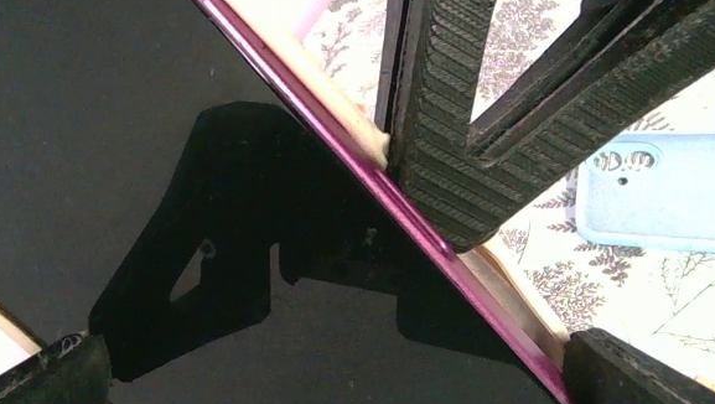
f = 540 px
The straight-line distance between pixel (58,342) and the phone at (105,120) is 3.9 cm.
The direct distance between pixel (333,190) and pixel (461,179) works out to 2.0 cm.
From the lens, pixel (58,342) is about 8.4 cm away.
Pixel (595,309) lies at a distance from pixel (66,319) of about 27.9 cm.
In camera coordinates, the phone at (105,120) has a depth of 9.5 cm.
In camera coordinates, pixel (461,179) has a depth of 8.4 cm.
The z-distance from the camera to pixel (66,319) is 11.2 cm.
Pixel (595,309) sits 31.0 cm from the camera.
